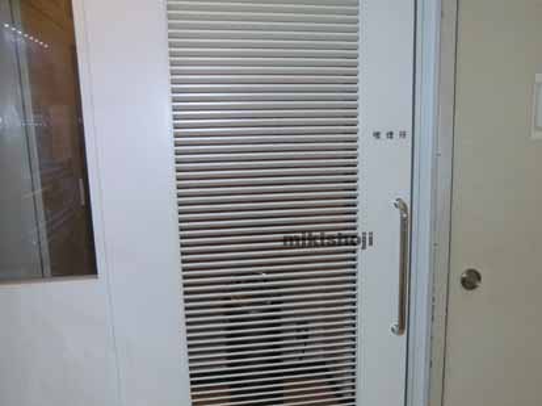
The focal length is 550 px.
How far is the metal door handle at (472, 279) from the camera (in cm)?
188.3
